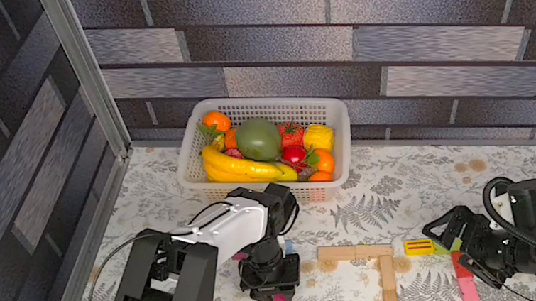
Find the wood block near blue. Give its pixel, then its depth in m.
(387, 265), 1.017 m
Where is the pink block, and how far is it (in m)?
(470, 296), 0.974 m
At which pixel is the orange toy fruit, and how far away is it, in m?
(219, 120), 1.151 m
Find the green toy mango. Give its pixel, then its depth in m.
(259, 140), 1.103 m
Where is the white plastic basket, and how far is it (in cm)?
(334, 112), 117.1 cm
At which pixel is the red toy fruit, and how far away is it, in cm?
(294, 136), 116.6 cm
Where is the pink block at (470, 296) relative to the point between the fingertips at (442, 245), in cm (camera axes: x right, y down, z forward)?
7.9, 11.1, 14.0
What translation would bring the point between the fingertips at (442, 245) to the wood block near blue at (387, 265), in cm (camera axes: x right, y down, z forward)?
-7.4, 5.9, 18.4
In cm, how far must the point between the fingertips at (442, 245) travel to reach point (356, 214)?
30.5
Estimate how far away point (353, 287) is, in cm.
99.7
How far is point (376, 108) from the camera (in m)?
1.210
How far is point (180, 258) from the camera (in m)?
0.585
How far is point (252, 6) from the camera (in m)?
1.009
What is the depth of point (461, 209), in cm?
74.5
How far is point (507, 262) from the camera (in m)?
0.700
